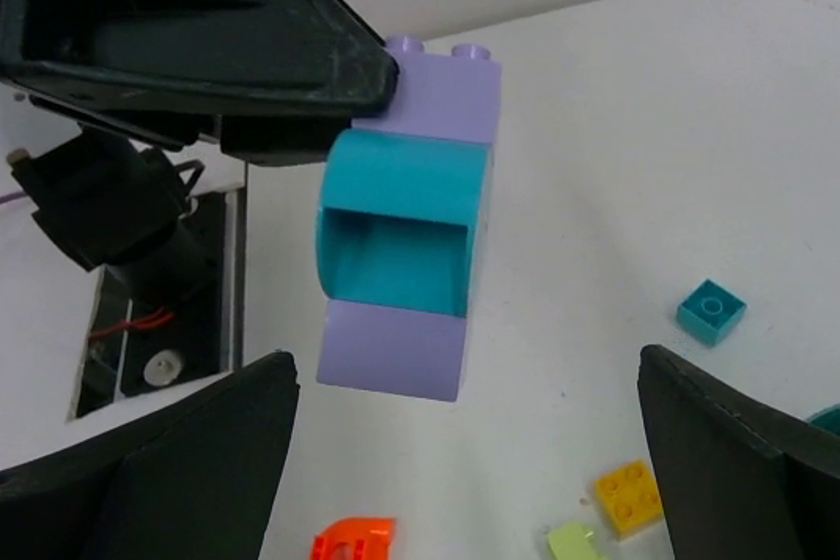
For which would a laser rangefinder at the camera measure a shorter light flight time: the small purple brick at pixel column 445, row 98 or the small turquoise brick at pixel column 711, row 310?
The small purple brick.
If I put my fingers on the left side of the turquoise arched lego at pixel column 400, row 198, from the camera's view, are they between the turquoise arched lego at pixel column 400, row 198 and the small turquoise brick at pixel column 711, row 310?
No.
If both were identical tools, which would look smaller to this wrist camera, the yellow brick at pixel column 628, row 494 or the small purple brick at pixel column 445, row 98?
The yellow brick.
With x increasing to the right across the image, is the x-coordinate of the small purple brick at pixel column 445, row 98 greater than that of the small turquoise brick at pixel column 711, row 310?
No.
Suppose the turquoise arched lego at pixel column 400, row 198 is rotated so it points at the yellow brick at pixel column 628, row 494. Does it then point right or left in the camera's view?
Right.
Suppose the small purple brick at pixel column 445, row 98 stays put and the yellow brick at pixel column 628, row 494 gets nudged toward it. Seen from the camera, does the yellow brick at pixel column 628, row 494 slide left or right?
Left.
